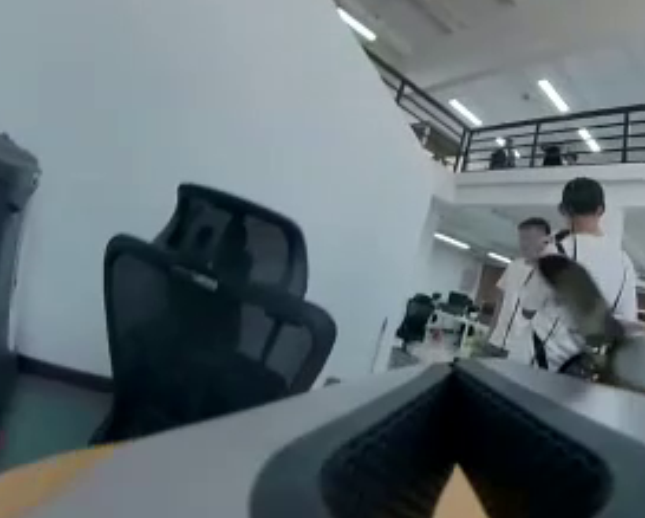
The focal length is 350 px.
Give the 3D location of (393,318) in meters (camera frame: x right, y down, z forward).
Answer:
(0.545, 0.482, 2.871)

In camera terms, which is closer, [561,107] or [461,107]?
[561,107]

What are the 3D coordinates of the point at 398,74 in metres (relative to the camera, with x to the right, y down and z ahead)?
(0.909, -2.490, 4.359)

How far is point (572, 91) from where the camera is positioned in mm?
4747

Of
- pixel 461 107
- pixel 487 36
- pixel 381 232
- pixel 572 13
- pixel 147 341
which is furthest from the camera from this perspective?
pixel 461 107

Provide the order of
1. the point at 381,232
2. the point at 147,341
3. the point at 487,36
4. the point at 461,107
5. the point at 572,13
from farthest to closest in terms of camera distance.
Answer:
the point at 461,107
the point at 487,36
the point at 572,13
the point at 381,232
the point at 147,341

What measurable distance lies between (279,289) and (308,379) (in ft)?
0.615

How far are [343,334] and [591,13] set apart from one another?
5.537 meters

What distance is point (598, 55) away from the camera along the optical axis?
374.0cm

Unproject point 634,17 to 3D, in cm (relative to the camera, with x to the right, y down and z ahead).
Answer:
(408.1, -327.7, 286.0)

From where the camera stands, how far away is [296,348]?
2.427 ft

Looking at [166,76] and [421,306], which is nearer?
[166,76]

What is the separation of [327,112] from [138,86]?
45.12 inches

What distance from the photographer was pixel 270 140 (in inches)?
83.26

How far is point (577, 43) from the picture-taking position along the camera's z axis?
3.656 m

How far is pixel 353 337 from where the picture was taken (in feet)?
8.705

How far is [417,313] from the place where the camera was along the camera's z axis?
624.0 cm

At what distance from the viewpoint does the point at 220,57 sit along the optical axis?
1885 millimetres

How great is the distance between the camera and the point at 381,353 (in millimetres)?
2830

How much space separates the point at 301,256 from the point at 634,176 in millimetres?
3939

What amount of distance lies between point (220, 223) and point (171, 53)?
154.6 centimetres

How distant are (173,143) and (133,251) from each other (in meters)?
1.264
